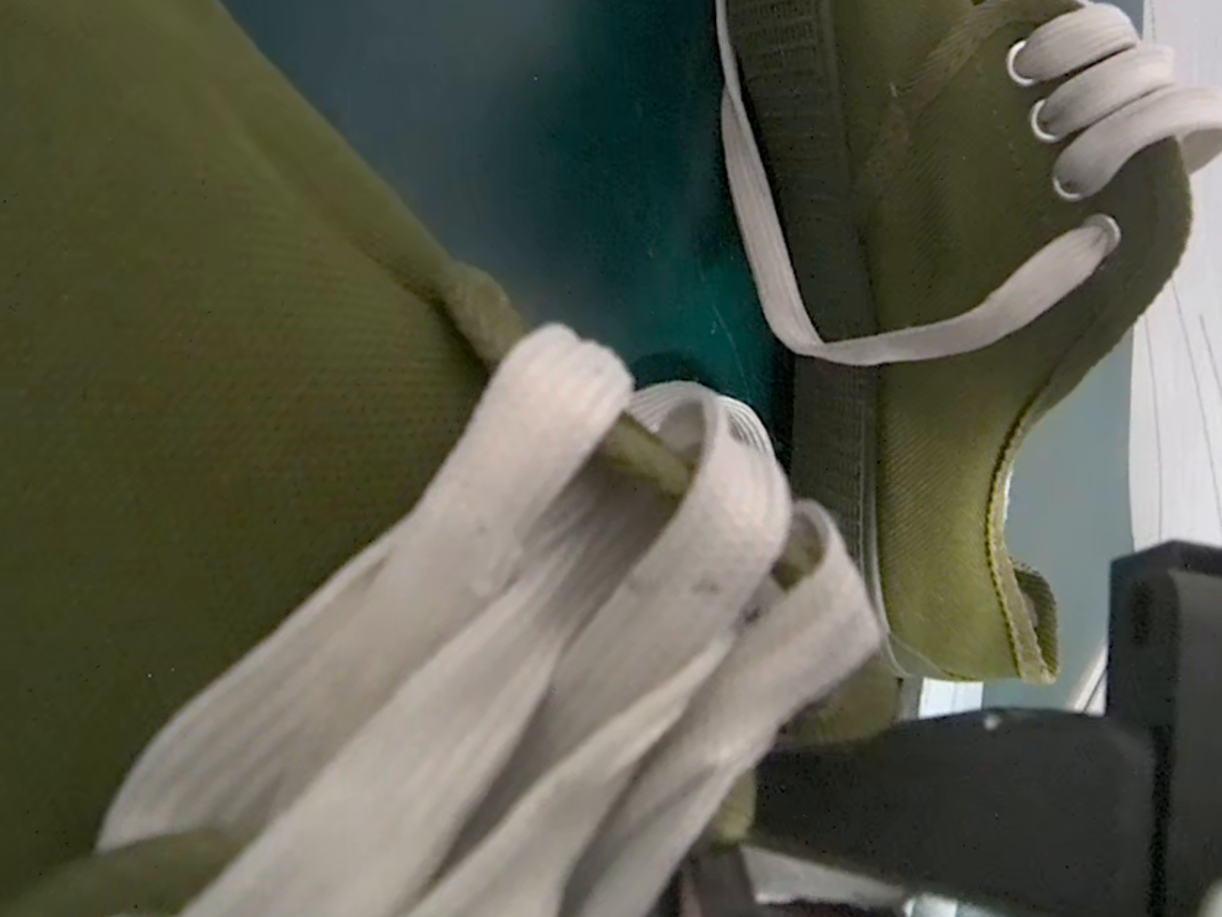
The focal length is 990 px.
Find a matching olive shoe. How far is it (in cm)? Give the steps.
Pixel: (912, 87)
Edges: (725, 156), (1168, 61)
Size in the image = sqrt((1168 - 725)^2 + (156 - 61)^2) = 453 px
Real size: about 9.2 cm
Depth = focal length * real size / size in the image = 990 * 9.2 / 453 = 20.1 cm
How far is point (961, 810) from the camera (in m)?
0.109
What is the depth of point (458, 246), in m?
0.172
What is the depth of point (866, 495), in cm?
23.9
